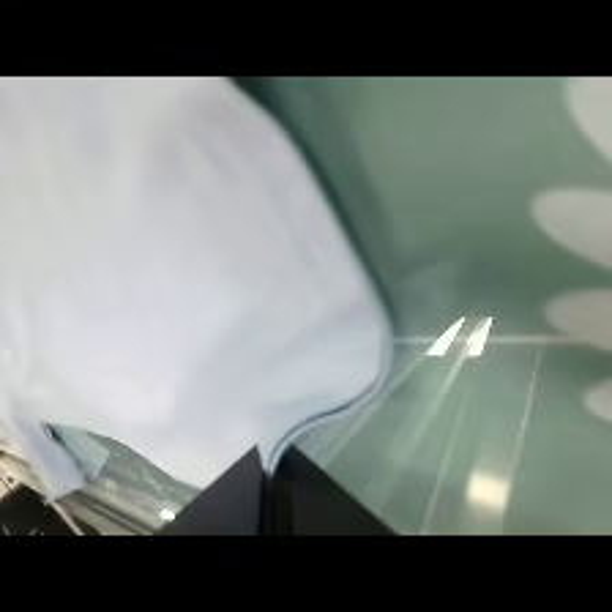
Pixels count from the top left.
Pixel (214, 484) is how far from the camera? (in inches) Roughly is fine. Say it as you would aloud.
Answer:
Six inches.
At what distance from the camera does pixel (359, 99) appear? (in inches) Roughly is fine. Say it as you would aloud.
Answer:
Five inches.
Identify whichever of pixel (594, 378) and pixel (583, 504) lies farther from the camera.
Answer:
Pixel (583, 504).
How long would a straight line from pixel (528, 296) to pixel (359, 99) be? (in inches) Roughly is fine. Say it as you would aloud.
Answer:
Two inches.
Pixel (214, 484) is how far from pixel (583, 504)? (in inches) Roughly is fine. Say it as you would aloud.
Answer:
Four inches.
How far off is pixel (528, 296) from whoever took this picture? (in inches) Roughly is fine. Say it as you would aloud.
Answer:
Five inches.
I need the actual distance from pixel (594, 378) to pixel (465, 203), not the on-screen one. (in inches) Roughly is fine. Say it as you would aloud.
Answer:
Two inches.
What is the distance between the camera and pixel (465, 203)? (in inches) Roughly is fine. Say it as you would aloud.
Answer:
Five inches.
